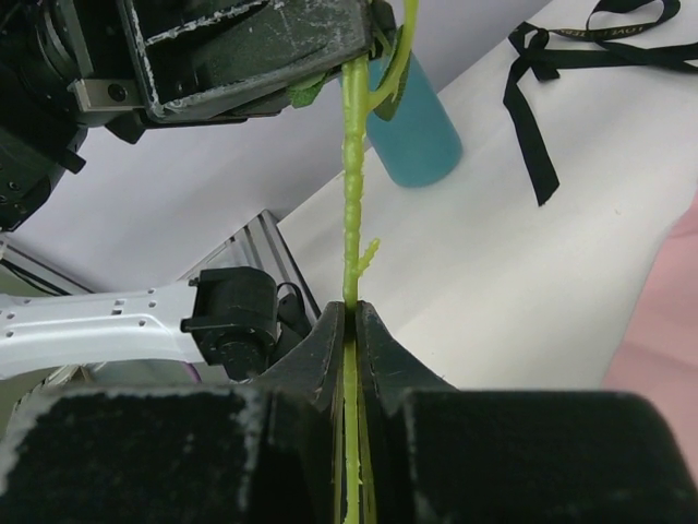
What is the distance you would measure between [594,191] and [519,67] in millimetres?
245

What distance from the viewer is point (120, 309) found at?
0.370 meters

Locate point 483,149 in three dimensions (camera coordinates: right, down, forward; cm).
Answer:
(15.9, -14.3, 52.1)

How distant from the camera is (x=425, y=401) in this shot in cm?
3.3

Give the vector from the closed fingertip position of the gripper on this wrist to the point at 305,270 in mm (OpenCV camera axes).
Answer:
(-62, -11, 416)

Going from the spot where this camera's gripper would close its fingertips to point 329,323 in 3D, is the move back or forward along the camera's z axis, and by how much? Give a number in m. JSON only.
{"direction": "back", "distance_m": 0.032}

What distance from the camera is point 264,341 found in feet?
1.228

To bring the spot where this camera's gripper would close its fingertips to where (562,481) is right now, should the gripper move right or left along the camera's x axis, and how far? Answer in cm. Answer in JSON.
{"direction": "right", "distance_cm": 1.6}

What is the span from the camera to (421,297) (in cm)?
44.5

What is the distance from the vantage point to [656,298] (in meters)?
0.322

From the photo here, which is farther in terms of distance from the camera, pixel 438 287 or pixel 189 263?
pixel 189 263

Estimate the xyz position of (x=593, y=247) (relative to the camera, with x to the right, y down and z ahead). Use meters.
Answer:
(0.214, -0.016, 0.378)

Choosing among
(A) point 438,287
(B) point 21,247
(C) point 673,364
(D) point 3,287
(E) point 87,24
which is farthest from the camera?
(B) point 21,247

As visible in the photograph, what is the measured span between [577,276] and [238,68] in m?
0.338

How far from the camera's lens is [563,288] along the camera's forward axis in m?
0.371

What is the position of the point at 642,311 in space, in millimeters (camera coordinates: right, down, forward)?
(222, 35, 323)

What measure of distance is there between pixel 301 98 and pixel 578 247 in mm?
332

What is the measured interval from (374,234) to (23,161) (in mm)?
374

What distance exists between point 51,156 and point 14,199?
0.121 feet

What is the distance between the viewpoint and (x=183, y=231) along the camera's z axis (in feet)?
2.215

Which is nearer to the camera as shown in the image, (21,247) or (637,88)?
(637,88)

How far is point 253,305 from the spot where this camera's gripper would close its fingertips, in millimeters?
241

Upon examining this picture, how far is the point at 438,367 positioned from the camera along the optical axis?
1.282ft

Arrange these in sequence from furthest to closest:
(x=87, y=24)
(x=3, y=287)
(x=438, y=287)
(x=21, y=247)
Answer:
(x=21, y=247), (x=3, y=287), (x=438, y=287), (x=87, y=24)

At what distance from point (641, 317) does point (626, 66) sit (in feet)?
1.055

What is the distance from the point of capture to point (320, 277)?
54.3 cm

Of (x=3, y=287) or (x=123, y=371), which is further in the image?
(x=123, y=371)
